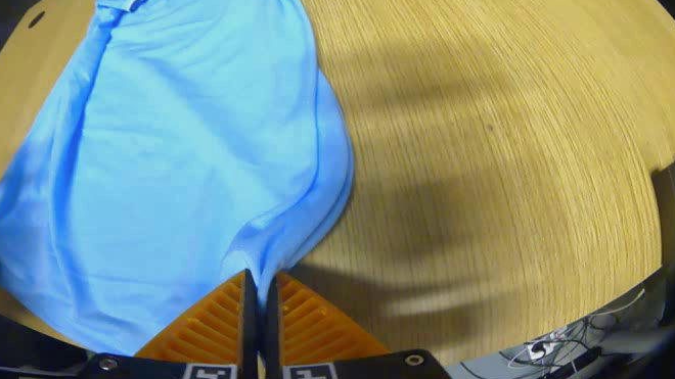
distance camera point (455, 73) 7.3 inches
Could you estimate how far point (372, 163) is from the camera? 7.0 inches
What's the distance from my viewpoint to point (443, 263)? 6.2 inches
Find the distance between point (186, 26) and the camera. 9.4 inches
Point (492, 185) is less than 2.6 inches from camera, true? No
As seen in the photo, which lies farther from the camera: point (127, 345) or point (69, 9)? Point (69, 9)
